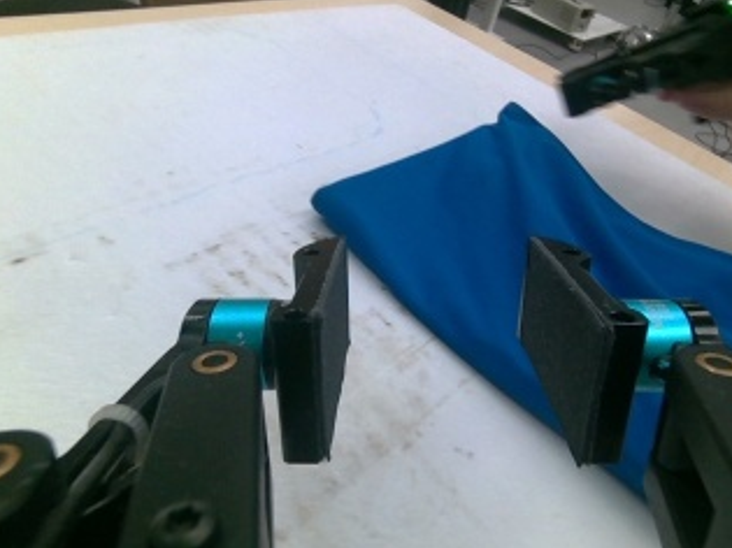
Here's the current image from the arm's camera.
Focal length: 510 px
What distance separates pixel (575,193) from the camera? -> approx. 0.286 m
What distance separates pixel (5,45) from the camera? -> approx. 0.333 m
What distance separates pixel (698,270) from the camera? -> approx. 0.264 m
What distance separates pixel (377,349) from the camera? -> approx. 0.210 m
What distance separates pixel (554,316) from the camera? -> approx. 0.094 m
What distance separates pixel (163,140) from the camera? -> approx. 0.289 m
